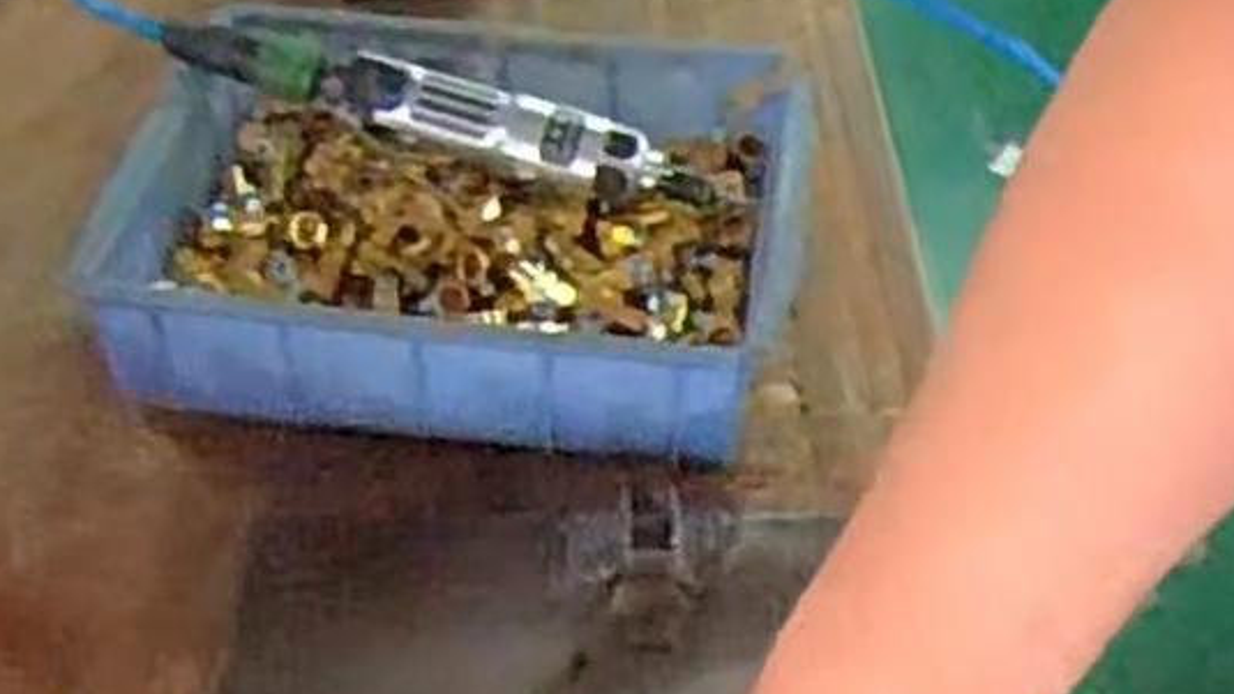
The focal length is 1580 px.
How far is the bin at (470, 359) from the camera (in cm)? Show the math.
Endpoints: (96, 196), (802, 266)
True size ≈ 33.4 cm
Apparent size = √((802 − 96)² + (266 − 196)²) = 709 px
Depth = focal length × true size / apparent size = 1580 × 33.4 / 709 = 74.4 cm
